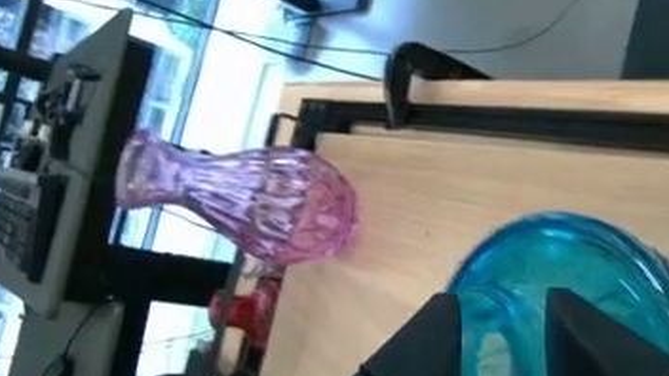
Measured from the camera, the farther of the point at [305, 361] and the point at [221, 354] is the point at [221, 354].
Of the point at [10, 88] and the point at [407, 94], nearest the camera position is the point at [407, 94].
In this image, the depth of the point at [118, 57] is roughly 96 centimeters.
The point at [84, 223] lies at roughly 94 centimeters from the camera.
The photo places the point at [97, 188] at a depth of 95 centimeters.
